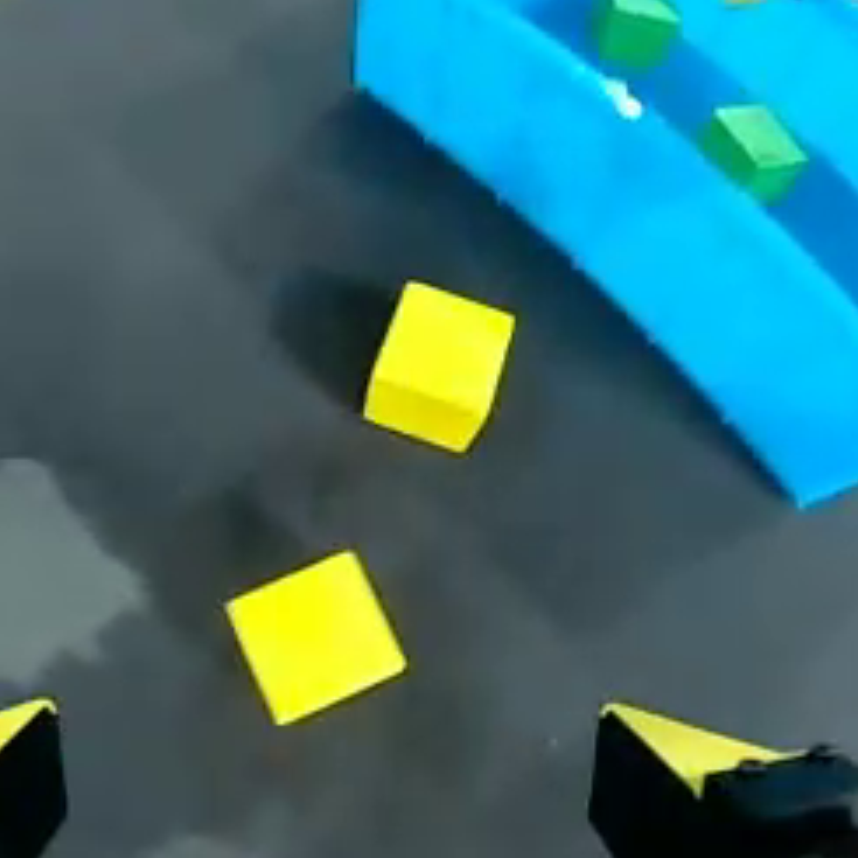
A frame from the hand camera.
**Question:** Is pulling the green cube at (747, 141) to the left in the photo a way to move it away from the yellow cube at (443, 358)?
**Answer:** no

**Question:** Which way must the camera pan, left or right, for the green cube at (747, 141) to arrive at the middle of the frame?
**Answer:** right

